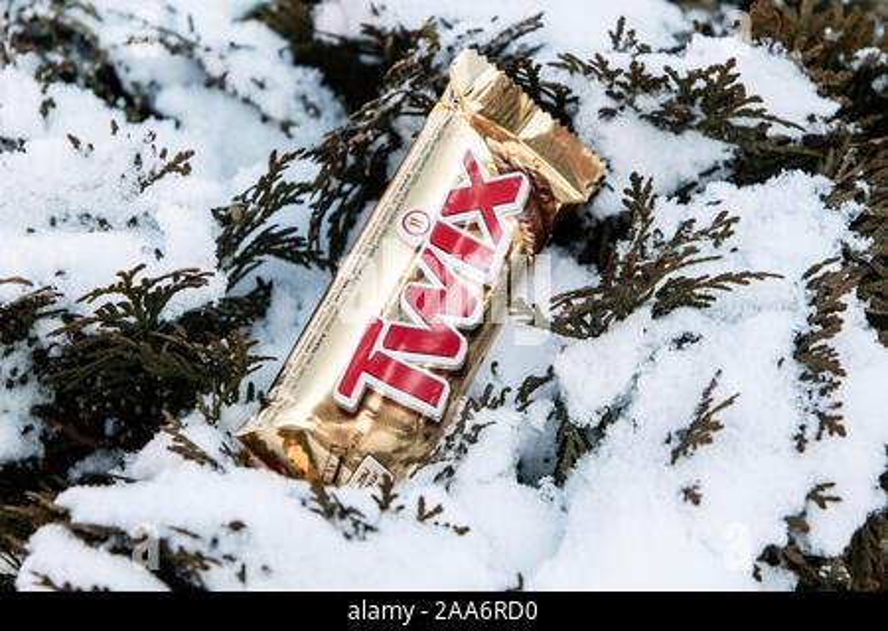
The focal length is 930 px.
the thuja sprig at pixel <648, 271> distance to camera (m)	0.26
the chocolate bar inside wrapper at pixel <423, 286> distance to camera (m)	0.27
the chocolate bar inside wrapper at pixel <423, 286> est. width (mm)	49
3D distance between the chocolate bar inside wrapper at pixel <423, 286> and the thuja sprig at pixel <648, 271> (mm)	65
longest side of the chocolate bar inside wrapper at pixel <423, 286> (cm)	13
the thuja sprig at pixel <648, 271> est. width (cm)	4
